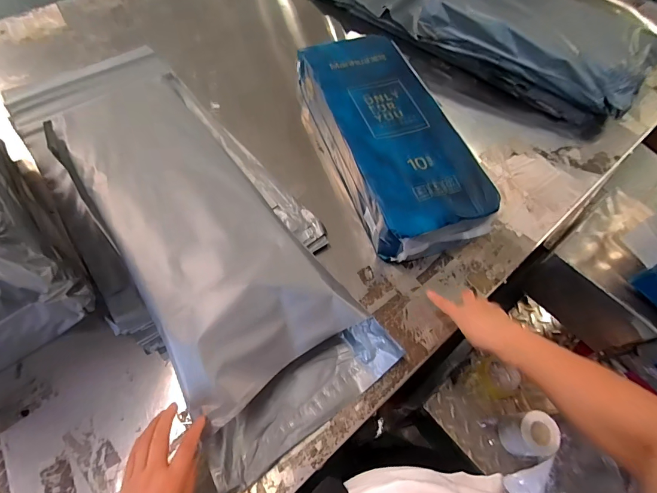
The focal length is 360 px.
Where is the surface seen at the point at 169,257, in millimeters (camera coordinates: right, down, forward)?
(-242, 17, 551)

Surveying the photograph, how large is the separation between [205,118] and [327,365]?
0.602 meters

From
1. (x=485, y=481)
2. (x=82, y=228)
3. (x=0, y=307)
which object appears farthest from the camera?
(x=82, y=228)

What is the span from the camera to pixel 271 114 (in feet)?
2.952

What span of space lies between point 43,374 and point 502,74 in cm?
115.0

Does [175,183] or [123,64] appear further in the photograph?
[123,64]

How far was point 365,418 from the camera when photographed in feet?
1.850

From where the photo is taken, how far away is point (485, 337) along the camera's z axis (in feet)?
1.638

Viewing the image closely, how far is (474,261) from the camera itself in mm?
704

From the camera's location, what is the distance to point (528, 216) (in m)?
0.752

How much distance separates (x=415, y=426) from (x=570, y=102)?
99.6 centimetres

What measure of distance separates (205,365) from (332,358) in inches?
8.32

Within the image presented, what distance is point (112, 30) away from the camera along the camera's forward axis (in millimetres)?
969

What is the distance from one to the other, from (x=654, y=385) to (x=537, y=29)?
2.607 feet

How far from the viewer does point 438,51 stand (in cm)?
98.2

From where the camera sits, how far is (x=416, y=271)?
0.688 meters

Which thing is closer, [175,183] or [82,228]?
[175,183]

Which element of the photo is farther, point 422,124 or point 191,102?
point 191,102

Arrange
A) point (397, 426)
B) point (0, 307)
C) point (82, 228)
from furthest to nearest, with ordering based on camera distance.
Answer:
point (397, 426) > point (82, 228) > point (0, 307)

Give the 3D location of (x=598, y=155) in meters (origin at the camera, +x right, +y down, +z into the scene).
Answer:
(0.616, -0.207, 0.827)

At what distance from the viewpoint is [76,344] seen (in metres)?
0.591

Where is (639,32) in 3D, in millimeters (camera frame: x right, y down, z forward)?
(696, -478, 808)

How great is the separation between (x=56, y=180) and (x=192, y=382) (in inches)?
20.59
